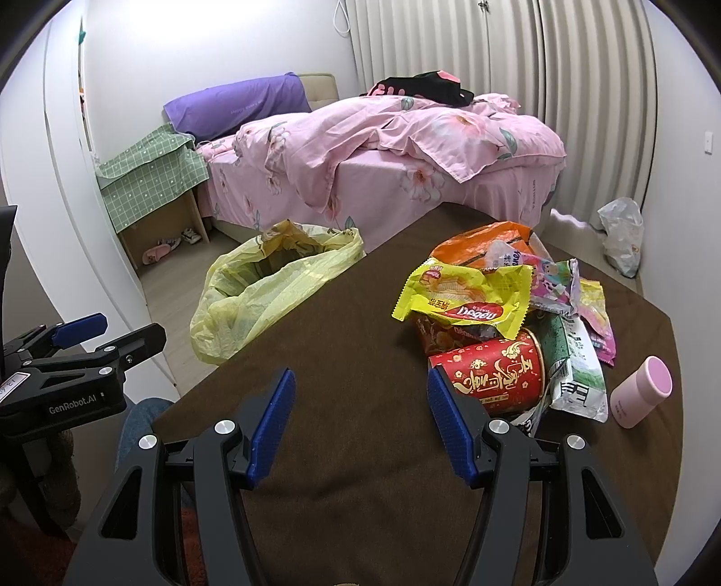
Operator: Work out how far pixel [184, 299] is from the camera's viewpoint. (in centimeters) Format: JSON
Robot: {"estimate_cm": 124.4}
Operator: Work out how far pixel [479, 356] is from the camera's viewpoint. (in centimeters) Format: JSON
Robot: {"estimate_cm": 19.0}
Operator: Work out how far pixel [408, 373] is from the camera's viewpoint. (in centimeters) Format: JSON
Robot: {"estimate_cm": 25.0}
